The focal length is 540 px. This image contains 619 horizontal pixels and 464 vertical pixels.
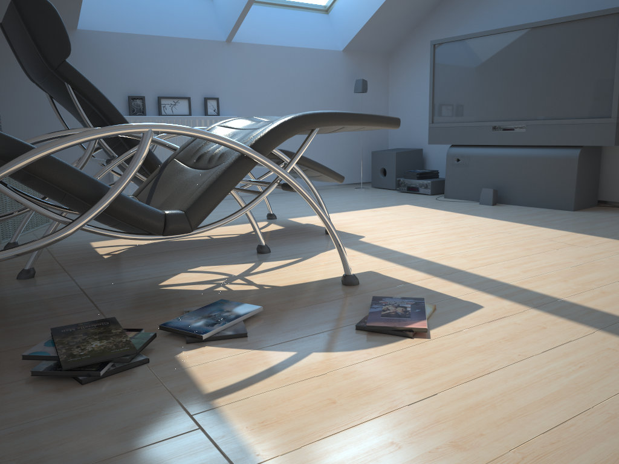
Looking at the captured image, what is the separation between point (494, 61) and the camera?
14.8 ft

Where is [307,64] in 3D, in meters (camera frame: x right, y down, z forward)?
(-0.02, -1.77, 5.66)

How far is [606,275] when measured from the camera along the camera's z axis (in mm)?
2309

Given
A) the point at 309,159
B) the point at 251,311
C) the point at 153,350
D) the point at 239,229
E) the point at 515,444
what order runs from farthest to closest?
the point at 239,229 → the point at 309,159 → the point at 251,311 → the point at 153,350 → the point at 515,444

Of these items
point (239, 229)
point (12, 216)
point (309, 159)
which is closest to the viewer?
point (12, 216)

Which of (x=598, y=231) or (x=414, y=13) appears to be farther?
(x=414, y=13)

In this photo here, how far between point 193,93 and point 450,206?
2570 mm

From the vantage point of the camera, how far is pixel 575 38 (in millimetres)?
3969

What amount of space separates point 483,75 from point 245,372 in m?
3.96

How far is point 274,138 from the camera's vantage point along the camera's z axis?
1.99 m

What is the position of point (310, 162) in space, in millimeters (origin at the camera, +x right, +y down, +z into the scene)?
(6, -427, 3277)

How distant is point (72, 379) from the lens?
1418 mm

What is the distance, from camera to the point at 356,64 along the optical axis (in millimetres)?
6003

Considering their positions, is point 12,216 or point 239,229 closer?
point 12,216

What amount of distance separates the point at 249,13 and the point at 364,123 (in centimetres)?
372

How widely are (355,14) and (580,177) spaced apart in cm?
288

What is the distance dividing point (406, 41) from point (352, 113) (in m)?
4.21

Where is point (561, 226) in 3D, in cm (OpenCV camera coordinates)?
(163, -3, 346)

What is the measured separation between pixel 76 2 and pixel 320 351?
379 centimetres

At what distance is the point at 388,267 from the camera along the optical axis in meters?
2.52

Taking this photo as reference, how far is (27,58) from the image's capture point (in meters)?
2.64

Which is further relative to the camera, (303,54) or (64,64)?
(303,54)

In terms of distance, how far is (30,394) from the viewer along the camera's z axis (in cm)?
134
